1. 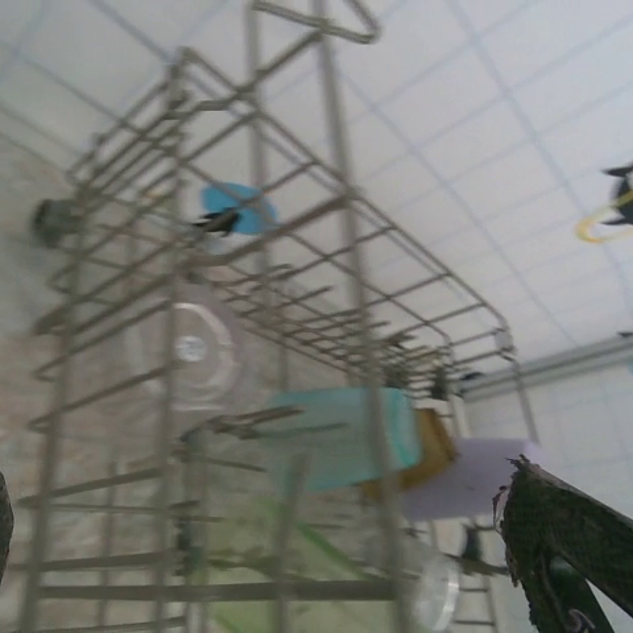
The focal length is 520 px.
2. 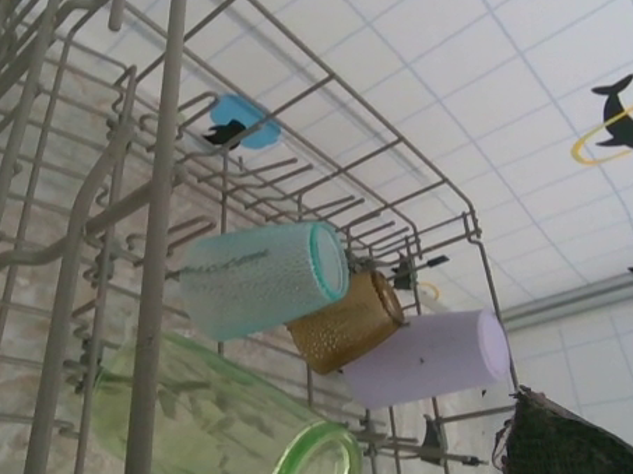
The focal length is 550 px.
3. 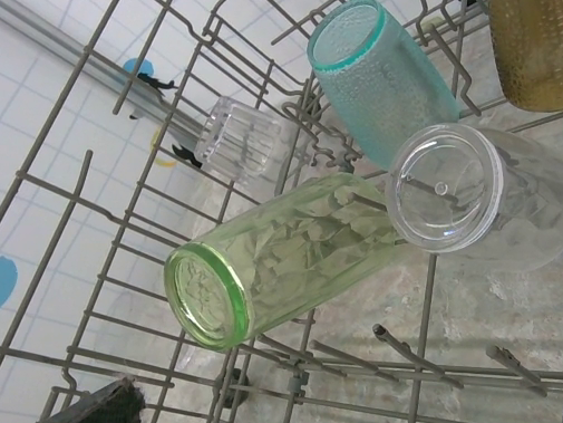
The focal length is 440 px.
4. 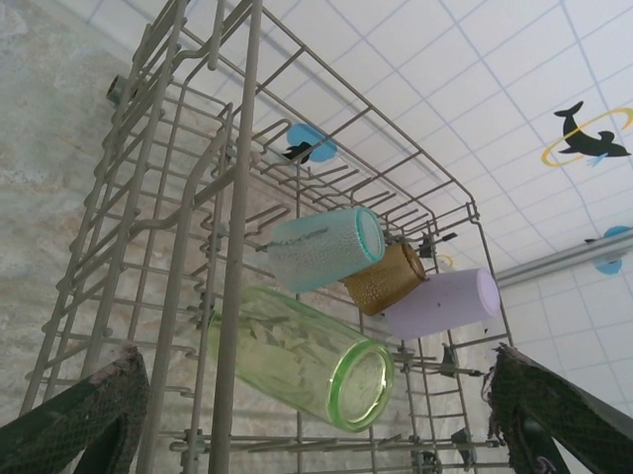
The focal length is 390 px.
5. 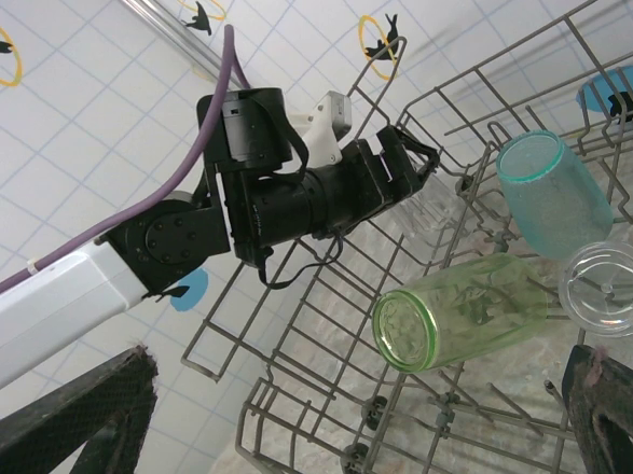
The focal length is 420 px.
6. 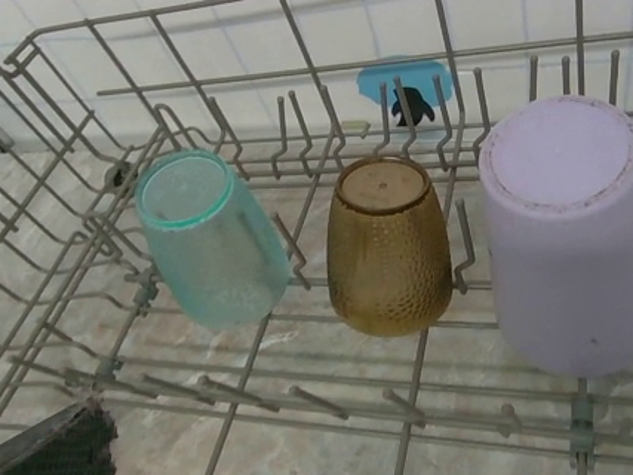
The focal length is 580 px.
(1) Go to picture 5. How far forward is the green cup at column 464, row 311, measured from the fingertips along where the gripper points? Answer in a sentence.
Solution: The approach depth from the fingertips to the green cup at column 464, row 311 is about 0.174 m.
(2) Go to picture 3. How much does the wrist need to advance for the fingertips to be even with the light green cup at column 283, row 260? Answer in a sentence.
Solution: Projected onto the approach axis, the distance from the fingertips to the light green cup at column 283, row 260 comes to 0.137 m.
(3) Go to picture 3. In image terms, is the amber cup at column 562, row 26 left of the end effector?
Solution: No.
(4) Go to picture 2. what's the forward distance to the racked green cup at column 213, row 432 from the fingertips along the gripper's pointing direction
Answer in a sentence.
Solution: The forward distance from the fingertips along the gripper's pointing direction to the racked green cup at column 213, row 432 is 0.120 m.
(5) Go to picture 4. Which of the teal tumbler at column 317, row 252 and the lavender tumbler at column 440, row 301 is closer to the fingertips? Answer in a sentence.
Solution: The jaws are nearer to one of the lavender tumbler at column 440, row 301 and the teal tumbler at column 317, row 252, namely the teal tumbler.
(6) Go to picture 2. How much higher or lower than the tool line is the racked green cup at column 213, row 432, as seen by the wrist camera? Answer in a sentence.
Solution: To line the gripper up with the racked green cup at column 213, row 432 in its own frame, it must move 0.130 m down.
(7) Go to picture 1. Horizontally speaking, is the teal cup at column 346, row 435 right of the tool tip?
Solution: Yes.
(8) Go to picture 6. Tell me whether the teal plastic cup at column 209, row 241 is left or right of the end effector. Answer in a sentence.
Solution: Relative to the end effector, the teal plastic cup at column 209, row 241 falls on the left.
